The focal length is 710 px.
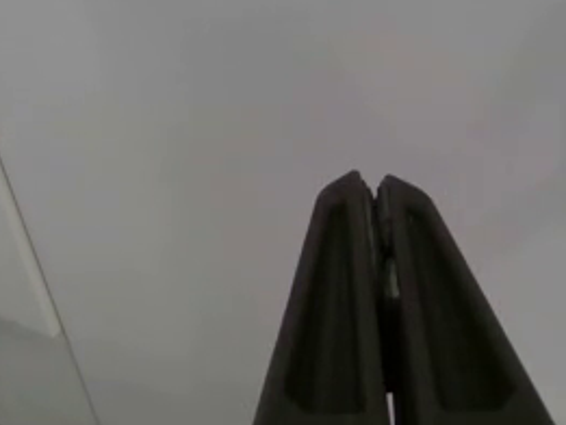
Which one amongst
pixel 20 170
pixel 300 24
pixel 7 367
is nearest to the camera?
pixel 300 24

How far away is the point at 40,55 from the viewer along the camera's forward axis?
370mm

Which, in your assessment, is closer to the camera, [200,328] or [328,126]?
[328,126]

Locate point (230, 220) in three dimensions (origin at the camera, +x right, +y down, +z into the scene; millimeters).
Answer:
(-27, 5, 382)

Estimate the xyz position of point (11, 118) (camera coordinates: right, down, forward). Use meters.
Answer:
(-0.154, -0.053, 0.413)

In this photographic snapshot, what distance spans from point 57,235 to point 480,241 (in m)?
0.280

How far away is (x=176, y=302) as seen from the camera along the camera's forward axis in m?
0.452

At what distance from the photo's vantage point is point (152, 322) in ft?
1.572

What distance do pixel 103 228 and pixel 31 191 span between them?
0.053 metres

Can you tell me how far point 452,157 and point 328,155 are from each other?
60 mm

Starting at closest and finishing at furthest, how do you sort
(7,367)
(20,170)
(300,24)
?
(300,24) < (20,170) < (7,367)

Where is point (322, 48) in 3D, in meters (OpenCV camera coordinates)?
(0.017, -0.067, 0.293)

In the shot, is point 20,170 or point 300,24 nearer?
point 300,24

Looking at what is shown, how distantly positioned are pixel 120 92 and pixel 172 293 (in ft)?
0.469

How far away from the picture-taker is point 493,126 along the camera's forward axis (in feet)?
0.889

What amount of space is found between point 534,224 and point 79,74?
0.770 feet

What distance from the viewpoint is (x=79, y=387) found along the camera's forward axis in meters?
0.591

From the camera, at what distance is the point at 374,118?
0.979ft

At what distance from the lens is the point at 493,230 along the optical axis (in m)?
0.301

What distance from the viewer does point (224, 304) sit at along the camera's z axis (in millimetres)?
432

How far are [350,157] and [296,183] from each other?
38mm

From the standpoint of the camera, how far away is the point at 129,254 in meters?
0.443
